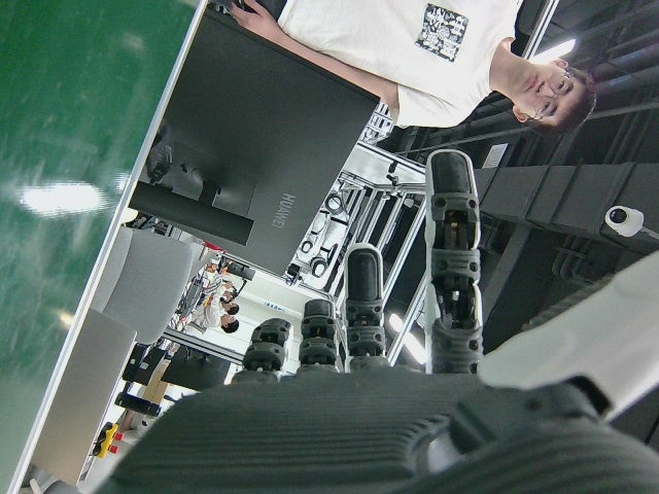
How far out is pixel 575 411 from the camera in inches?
2.85

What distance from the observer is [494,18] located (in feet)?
4.095

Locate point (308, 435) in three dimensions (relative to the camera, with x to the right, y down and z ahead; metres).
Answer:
(-0.004, 0.033, 0.085)

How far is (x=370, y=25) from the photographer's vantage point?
4.042 feet

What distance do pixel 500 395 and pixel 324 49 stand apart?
129.3 centimetres

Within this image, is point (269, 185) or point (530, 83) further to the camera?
point (530, 83)

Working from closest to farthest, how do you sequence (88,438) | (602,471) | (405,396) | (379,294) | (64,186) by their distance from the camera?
(602,471)
(405,396)
(64,186)
(379,294)
(88,438)

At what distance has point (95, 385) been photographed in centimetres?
79.5

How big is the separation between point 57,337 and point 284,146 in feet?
1.241

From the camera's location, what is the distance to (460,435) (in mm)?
80

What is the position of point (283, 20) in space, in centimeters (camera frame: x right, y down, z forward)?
(-11.9, -58.3, 120.5)

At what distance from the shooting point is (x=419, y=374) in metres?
0.101

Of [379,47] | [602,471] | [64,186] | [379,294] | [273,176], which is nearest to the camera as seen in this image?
[602,471]

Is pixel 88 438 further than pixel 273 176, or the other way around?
pixel 88 438

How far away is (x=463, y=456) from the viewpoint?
78mm

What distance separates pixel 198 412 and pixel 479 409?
5.3cm

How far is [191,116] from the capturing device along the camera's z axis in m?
0.578

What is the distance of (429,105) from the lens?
4.353 feet

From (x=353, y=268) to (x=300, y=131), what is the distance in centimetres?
35.2

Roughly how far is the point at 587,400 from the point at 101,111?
0.190 metres

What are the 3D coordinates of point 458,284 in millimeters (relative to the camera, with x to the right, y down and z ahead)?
(44, 12, 165)

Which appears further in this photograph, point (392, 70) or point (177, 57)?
point (392, 70)

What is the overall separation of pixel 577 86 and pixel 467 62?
29.2 cm
